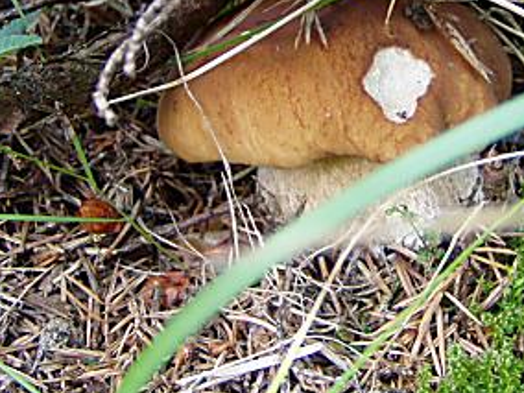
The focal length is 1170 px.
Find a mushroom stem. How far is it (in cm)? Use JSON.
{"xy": [388, 213], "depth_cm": 35.8}
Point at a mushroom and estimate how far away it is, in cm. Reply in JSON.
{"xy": [340, 98], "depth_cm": 34.5}
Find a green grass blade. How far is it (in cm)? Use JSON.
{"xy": [408, 174], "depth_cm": 22.4}
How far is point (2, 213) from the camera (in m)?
0.378
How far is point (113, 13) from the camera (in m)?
0.410
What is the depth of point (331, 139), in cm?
34.6
